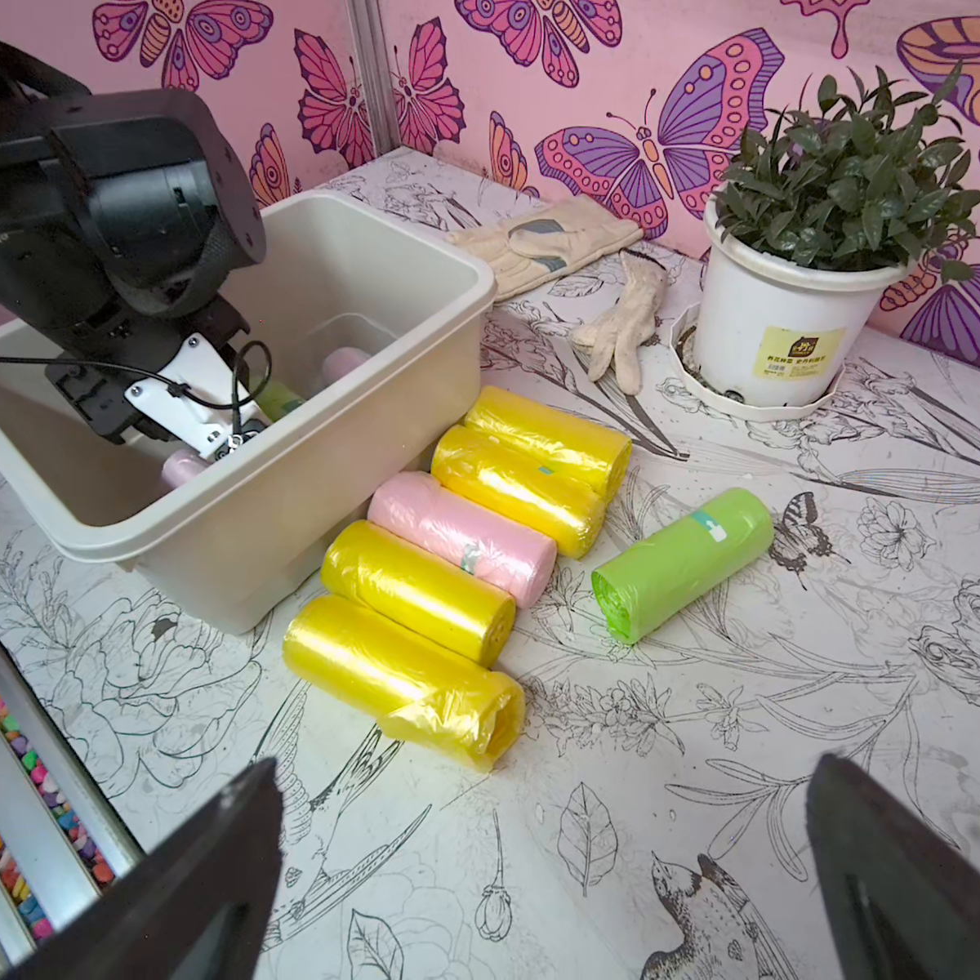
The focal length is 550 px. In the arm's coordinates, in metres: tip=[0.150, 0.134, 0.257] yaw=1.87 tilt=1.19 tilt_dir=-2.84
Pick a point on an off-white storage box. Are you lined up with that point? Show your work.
Off-white storage box: at (407, 233)
Going straight down, the gripper lands at: (547, 935)
Error right in the picture: about -0.110 m
Error up in the picture: about 0.384 m
Picture right, in the arm's axes = (cos(yaw), sin(yaw)) = (cos(1.87), sin(1.87)) = (-0.295, 0.956)
Picture up, in the arm's axes = (-sin(yaw), cos(yaw)) = (-0.956, -0.295)
Move = error right * picture right + error up * picture up = -0.110 * (-0.295, 0.956) + 0.384 * (-0.956, -0.295) = (-0.335, -0.218) m
Target = tip + move = (0.150, 0.134) + (-0.335, -0.218) = (-0.185, -0.084) m
Distance to move = sqrt((-0.335)^2 + (-0.218)^2) = 0.400 m
Lined up (within 0.02 m)? 0.400 >= 0.02, so no
